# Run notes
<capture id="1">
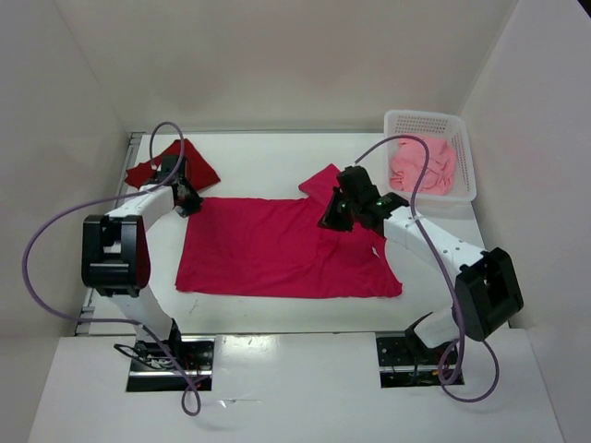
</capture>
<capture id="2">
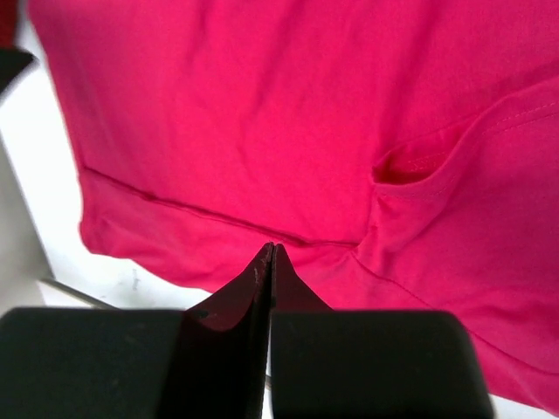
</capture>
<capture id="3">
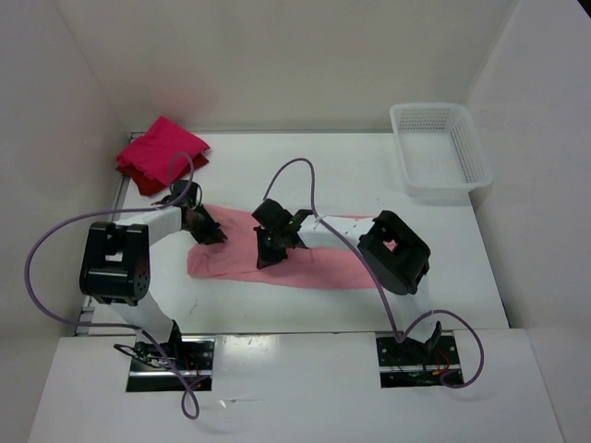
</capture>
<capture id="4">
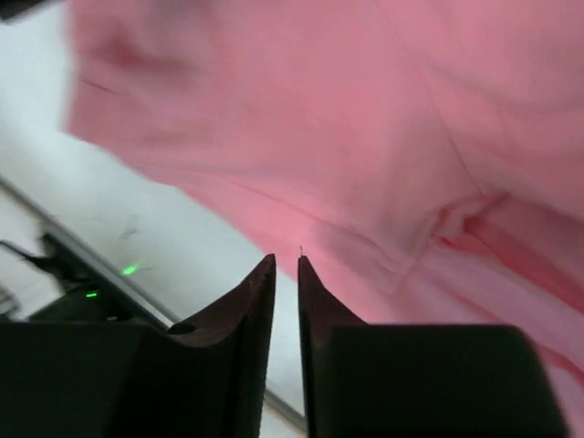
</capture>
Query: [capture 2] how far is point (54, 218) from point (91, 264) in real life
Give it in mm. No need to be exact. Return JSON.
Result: {"answer_mm": 98}
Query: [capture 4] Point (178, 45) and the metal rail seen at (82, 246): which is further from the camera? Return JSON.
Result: {"answer": "metal rail seen at (82, 246)"}
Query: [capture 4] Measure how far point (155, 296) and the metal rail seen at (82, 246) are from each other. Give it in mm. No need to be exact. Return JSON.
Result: {"answer_mm": 103}
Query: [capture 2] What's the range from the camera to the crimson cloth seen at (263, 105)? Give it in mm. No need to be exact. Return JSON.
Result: {"answer_mm": 263}
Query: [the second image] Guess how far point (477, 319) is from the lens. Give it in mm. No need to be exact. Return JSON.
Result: {"answer_mm": 229}
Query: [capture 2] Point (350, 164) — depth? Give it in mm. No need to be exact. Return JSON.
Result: {"answer_mm": 243}
